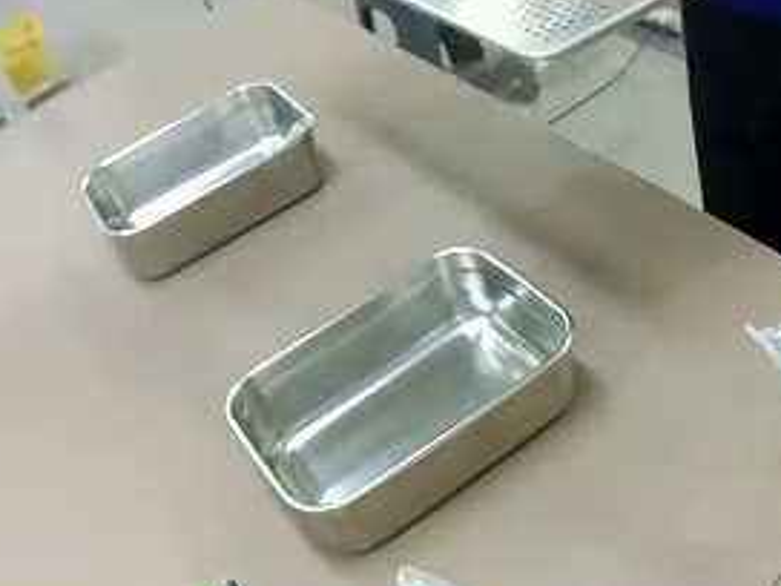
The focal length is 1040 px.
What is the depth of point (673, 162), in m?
2.264
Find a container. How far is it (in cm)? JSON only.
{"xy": [420, 386], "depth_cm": 63.4}
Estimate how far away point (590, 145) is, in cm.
238.9
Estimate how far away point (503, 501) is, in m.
0.558
